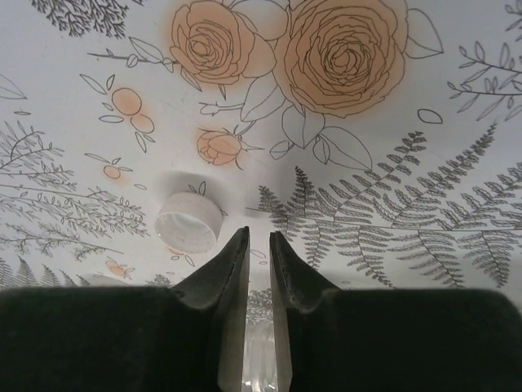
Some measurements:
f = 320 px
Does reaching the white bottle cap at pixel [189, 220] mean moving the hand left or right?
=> left
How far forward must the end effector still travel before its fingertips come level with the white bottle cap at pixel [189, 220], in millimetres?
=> 13
